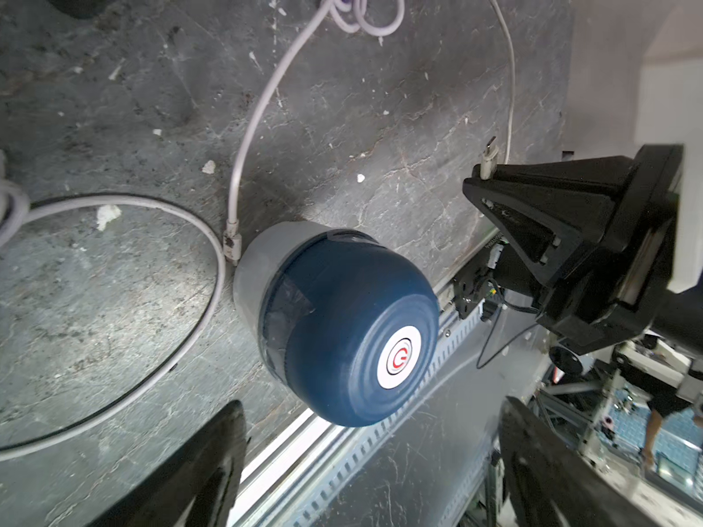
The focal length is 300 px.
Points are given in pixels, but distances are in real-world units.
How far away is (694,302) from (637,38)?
54.1 cm

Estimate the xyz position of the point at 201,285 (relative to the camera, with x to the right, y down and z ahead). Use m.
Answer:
(-0.090, 0.012, 0.187)

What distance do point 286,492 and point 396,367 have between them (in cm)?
21.9

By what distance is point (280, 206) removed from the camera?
203mm

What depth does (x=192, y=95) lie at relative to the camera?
15.8 cm

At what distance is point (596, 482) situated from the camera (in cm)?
5.9

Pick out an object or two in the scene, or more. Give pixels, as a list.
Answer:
- white cable [252, 128]

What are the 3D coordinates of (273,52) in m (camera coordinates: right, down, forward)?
(-0.046, -0.118, 0.175)

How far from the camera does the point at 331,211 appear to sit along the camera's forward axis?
23.0cm

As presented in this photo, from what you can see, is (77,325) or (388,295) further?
(77,325)

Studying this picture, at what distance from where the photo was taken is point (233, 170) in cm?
17.3

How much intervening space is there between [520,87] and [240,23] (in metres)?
0.352

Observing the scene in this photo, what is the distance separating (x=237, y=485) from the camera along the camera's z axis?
9.4 cm

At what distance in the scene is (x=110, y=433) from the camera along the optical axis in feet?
0.586

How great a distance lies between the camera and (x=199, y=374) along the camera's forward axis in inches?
7.92

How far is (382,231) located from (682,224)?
0.646ft

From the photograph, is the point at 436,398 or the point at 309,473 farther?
the point at 436,398
